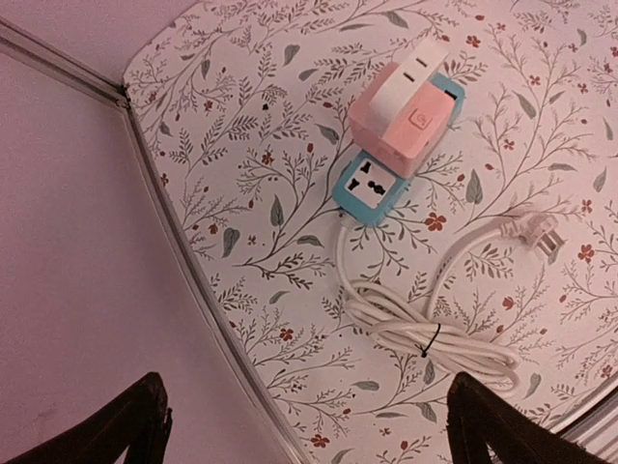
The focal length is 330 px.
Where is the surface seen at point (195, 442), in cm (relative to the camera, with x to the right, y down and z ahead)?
(-10.2, 19.9, 25.0)

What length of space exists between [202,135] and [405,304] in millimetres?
292

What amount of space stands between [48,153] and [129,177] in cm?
13.3

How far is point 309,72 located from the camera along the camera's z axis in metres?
0.34

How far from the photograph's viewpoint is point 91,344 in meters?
0.22

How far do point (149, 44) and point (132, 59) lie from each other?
37 mm

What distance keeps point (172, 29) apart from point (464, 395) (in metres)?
0.54

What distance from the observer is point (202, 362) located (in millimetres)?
330

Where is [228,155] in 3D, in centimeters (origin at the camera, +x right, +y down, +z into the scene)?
(-8.7, -8.1, 35.7)

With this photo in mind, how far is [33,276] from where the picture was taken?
204 millimetres

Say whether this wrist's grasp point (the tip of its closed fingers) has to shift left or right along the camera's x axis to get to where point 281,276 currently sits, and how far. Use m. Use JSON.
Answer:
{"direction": "left", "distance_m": 0.025}

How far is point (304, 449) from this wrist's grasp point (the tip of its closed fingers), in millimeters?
279

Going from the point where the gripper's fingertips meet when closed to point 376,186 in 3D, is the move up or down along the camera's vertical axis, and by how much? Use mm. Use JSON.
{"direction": "up", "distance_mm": 88}

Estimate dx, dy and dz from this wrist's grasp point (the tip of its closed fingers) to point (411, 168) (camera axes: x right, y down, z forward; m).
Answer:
(0.082, -0.098, 0.152)

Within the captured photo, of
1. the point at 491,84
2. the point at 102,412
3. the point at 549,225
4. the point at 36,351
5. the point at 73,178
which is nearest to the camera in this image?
the point at 102,412

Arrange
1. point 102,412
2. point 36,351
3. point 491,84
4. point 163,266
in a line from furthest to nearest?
1. point 163,266
2. point 491,84
3. point 36,351
4. point 102,412

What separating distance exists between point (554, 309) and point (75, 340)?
424 millimetres

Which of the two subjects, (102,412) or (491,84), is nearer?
(102,412)

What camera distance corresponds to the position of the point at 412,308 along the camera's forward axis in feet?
0.91

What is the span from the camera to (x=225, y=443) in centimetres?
27.8

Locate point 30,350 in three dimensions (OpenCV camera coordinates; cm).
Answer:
(-19.9, 8.9, 16.9)

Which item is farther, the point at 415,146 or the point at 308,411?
the point at 308,411

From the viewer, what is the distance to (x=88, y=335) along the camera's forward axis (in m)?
0.23

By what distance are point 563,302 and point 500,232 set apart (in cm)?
9.9

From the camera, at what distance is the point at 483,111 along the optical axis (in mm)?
282

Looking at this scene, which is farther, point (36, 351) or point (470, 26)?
point (470, 26)

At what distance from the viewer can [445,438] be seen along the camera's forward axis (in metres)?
0.26
